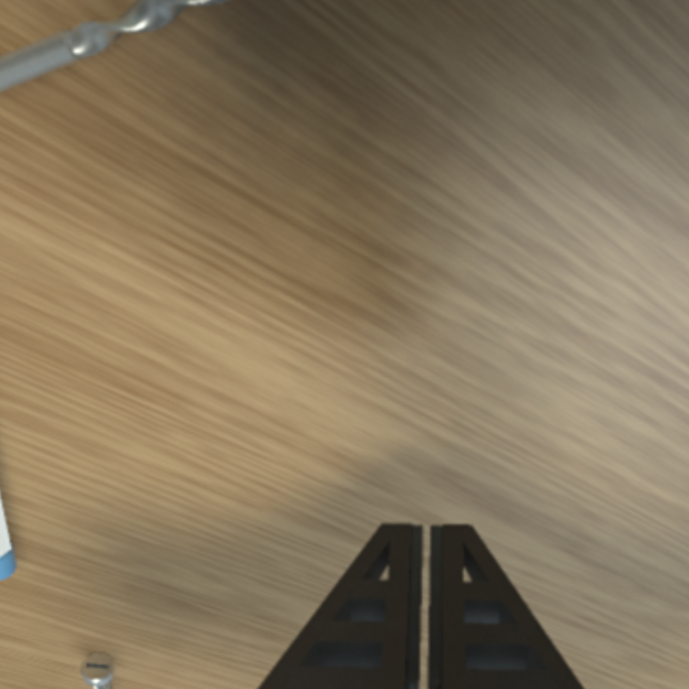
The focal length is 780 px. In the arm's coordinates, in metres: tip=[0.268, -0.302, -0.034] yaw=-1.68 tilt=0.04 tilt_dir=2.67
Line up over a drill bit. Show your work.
Drill bit: pixel (70, 45)
Going straight down, the gripper lands at: (431, 407)
Error right in the picture ≈ -0.047 m
Error up in the picture ≈ 0.068 m
Picture right, in the arm's axes = (cos(yaw), sin(yaw)) = (cos(-1.68), sin(-1.68)) = (-0.109, -0.994)
Picture up, in the arm's axes = (-sin(yaw), cos(yaw)) = (0.994, -0.109)
Move = error right * picture right + error up * picture up = -0.047 * (-0.109, -0.994) + 0.068 * (0.994, -0.109) = (0.073, 0.039) m
Target = tip + move = (0.268, -0.302) + (0.073, 0.039) = (0.341, -0.263) m
Length of the move = sqrt(0.073^2 + 0.039^2) = 0.083 m
Already lined up (within 0.02 m)? 0.083 >= 0.02, so no
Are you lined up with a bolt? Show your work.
Bolt: pixel (100, 674)
Going straight down, the gripper lands at: (431, 407)
Error right in the picture ≈ -0.096 m
Error up in the picture ≈ -0.114 m
Picture right, in the arm's axes = (cos(yaw), sin(yaw)) = (cos(-1.68), sin(-1.68)) = (-0.109, -0.994)
Picture up, in the arm's axes = (-sin(yaw), cos(yaw)) = (0.994, -0.109)
Move = error right * picture right + error up * picture up = -0.096 * (-0.109, -0.994) + (-0.114) * (0.994, -0.109) = (-0.103, 0.108) m
Target = tip + move = (0.268, -0.302) + (-0.103, 0.108) = (0.165, -0.194) m
Length of the move = sqrt((-0.103)^2 + 0.108^2) = 0.149 m
Lined up (within 0.02 m)? 0.149 >= 0.02, so no
